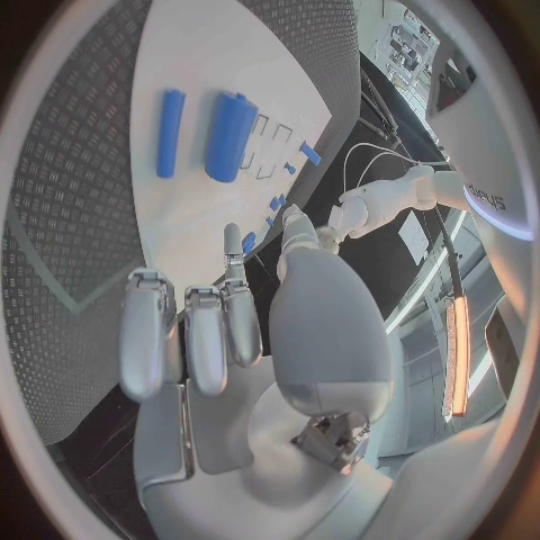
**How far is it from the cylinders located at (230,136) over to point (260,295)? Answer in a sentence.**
Measured in 3D, the distance from the cylinders located at (230,136) to point (260,295) is 41.4 inches.

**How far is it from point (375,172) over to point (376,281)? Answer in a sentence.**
Measured in 3D, the distance from point (375,172) to point (376,281) is 24.6 inches.

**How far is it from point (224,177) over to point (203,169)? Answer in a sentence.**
Measured in 3D, the distance from point (224,177) to point (203,169) is 1.2 inches.

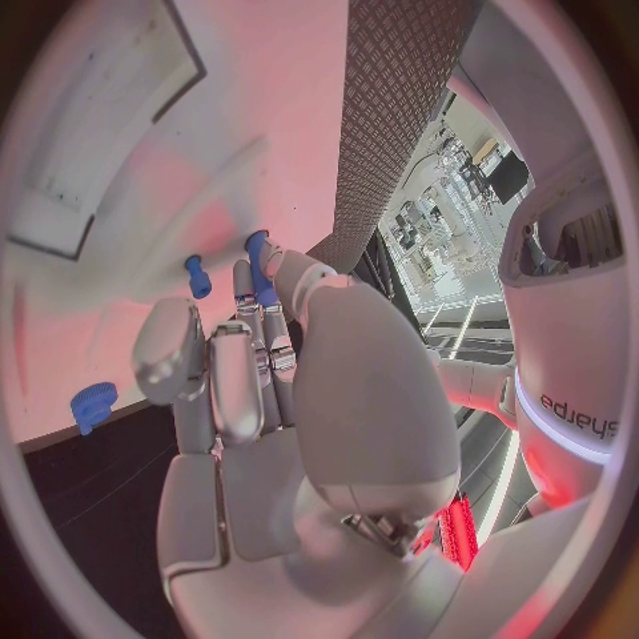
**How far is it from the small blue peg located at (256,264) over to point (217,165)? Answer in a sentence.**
Measured in 3D, the distance from the small blue peg located at (256,264) to point (217,165) is 2.6 inches.

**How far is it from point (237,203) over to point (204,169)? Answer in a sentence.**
Measured in 3D, the distance from point (237,203) to point (204,169) is 1.3 inches.

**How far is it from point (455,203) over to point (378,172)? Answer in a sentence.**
Measured in 3D, the distance from point (455,203) to point (378,172) is 118.6 inches.

